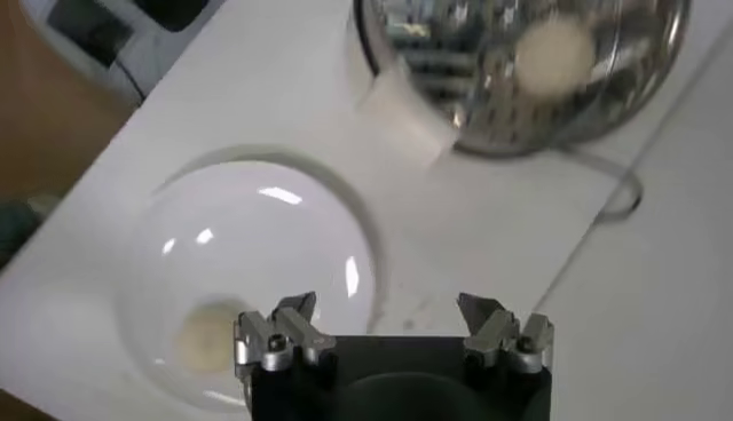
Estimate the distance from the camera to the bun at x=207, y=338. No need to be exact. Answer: 47 centimetres
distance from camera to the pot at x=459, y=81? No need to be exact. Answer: 36 centimetres
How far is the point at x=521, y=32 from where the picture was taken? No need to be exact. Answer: 37 centimetres
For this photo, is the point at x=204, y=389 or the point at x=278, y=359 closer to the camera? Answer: The point at x=278, y=359
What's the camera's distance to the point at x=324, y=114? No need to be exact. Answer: 49 centimetres
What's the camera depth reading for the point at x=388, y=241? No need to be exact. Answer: 52 centimetres
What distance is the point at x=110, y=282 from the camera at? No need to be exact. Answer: 46 centimetres
